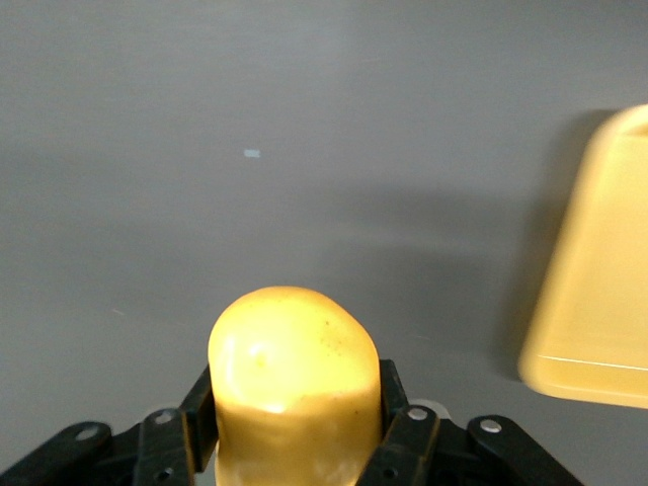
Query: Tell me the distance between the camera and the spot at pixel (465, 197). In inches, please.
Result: That's 13.1 inches.
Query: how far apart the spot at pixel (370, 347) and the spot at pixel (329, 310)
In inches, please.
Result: 0.8 inches or so.
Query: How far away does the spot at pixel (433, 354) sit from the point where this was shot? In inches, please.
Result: That's 15.2 inches.
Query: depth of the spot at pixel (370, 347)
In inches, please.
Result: About 5.7 inches from the camera.
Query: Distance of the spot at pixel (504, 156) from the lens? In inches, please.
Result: Estimated at 12.6 inches.
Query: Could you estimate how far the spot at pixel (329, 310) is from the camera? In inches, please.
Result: About 5.6 inches from the camera.
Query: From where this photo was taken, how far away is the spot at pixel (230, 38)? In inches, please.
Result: Roughly 12.0 inches from the viewpoint.
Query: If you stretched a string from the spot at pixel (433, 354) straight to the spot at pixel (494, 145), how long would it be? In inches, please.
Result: 8.0 inches or so.
